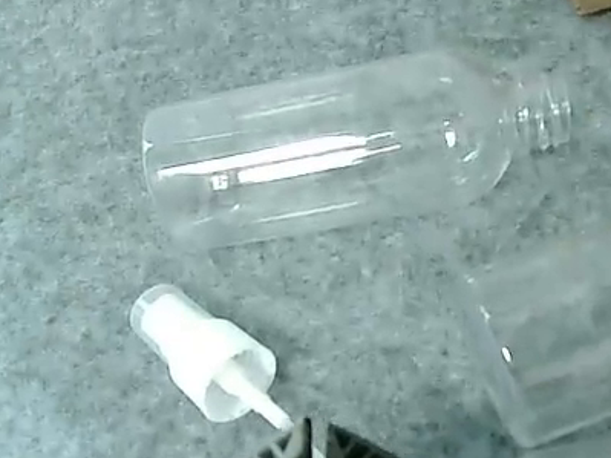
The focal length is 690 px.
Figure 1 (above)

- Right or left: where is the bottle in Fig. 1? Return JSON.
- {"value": "right"}
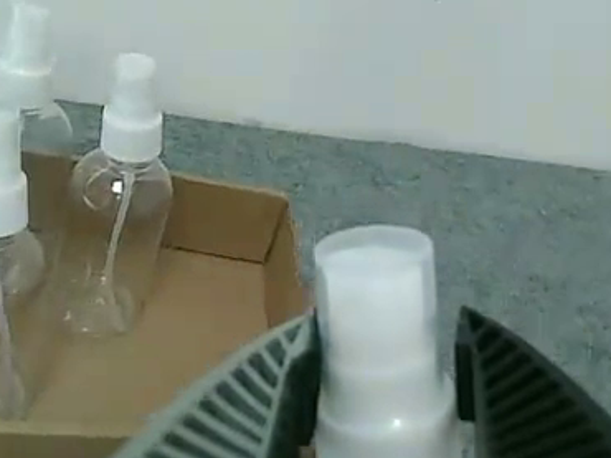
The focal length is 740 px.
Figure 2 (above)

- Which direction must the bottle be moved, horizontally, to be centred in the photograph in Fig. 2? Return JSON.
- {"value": "right"}
